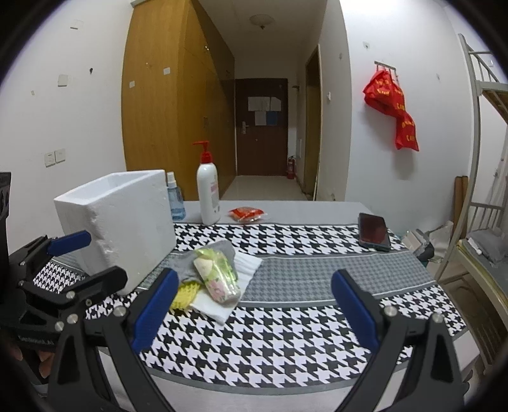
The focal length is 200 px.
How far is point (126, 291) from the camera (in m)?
0.24
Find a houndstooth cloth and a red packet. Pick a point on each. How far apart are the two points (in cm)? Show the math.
Houndstooth cloth: at (286, 333), depth ≈ 20.3 cm
Red packet: at (248, 214), depth ≈ 46.0 cm
Difference in the image plane ≈ 15.5 cm
Depth difference = 46.0 − 20.3 = 25.7 cm
Total distance = √(difference in the image plane² + depth difference²) = √(15.5² + 25.7²) = 30.0 cm
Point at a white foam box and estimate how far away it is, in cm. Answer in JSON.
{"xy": [119, 225], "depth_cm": 22.8}
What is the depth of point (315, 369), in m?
0.15
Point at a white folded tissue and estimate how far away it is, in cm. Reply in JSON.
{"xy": [245, 268], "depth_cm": 30.5}
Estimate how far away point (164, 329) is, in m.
0.20
